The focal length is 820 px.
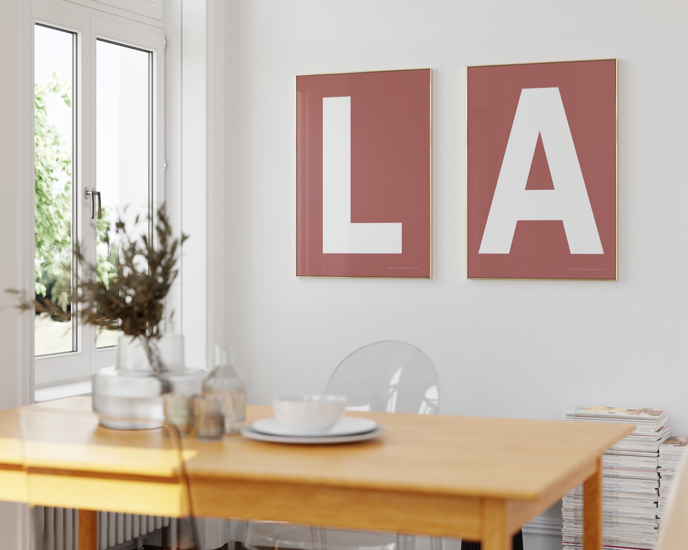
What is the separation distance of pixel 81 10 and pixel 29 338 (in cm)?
133

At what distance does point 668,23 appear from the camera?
9.86 feet

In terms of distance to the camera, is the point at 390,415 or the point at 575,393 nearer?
the point at 390,415

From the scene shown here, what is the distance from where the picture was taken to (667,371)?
2996mm

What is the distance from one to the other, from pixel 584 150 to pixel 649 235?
1.31 ft

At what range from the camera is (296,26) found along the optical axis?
350 centimetres

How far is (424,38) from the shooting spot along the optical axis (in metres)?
3.32

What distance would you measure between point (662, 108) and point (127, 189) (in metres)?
2.11

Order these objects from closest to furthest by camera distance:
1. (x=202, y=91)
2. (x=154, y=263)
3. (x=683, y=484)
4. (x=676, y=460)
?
(x=683, y=484) < (x=154, y=263) < (x=676, y=460) < (x=202, y=91)

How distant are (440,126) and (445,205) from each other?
1.05ft

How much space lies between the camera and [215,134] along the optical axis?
3.49m

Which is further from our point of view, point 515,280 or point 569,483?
point 515,280

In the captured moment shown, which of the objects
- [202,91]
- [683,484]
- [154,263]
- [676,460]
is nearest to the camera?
[683,484]

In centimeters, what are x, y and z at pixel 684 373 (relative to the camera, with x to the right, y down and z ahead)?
(124, 36, 297)

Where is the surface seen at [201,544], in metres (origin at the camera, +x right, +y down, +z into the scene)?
(-0.22, 0.41, 1.24)

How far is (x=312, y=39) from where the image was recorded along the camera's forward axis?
11.4 feet

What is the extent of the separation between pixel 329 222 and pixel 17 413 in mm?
1563

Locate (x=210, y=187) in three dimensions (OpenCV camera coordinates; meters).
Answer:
(-0.57, -0.37, 3.46)

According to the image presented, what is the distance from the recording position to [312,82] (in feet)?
11.3

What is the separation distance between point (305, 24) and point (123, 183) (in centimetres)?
102

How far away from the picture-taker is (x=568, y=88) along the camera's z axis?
10.2 ft

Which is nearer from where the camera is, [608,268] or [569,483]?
[569,483]

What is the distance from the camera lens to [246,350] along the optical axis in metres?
3.57
